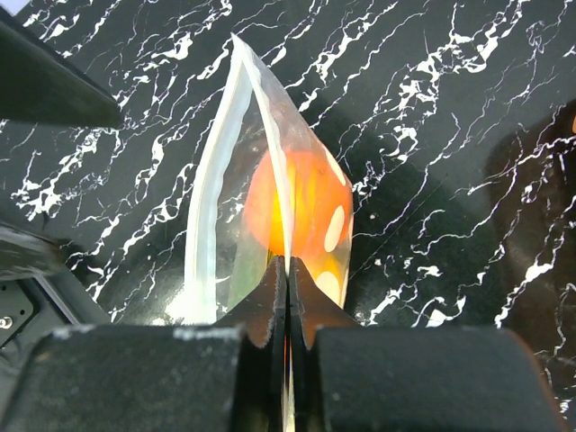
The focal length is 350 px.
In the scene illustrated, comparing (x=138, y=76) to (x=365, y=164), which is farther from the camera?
(x=138, y=76)

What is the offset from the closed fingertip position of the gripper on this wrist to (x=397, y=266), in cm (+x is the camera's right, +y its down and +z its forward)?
(11.2, 3.0, 21.7)

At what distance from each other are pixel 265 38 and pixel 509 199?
13.30 inches

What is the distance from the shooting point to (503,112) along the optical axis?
1.242 feet

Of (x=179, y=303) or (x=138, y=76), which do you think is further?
(x=138, y=76)

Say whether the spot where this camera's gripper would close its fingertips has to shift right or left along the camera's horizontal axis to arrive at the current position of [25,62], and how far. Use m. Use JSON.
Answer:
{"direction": "left", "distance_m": 0.091}

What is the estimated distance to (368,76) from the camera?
1.336 feet

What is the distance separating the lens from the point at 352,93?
40.6 centimetres

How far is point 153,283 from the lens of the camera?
40.0cm

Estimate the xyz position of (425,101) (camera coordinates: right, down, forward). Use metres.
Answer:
(0.150, -0.133, 0.393)

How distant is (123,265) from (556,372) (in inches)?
18.23

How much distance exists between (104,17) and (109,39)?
0.036m

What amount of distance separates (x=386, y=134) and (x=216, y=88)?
0.213 m

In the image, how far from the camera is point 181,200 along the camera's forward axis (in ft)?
1.355

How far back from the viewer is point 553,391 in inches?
12.89

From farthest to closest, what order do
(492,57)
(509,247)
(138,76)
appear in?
(138,76)
(492,57)
(509,247)

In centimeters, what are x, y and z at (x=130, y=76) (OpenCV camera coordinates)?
(-20.9, -18.5, 45.2)

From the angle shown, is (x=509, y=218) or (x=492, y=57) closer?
(x=509, y=218)

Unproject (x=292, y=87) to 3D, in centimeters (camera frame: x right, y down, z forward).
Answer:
(0.1, -15.7, 41.8)

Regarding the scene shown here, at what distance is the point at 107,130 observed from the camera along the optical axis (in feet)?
1.454

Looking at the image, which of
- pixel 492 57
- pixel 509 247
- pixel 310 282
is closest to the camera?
pixel 310 282

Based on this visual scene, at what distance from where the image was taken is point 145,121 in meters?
0.438

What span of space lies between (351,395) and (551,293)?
40.4 centimetres

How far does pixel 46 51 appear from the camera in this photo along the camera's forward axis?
0.405ft

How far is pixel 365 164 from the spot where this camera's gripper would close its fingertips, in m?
0.267

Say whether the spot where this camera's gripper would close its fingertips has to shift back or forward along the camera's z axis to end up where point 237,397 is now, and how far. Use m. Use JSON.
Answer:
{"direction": "back", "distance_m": 0.109}

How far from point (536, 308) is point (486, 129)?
191mm
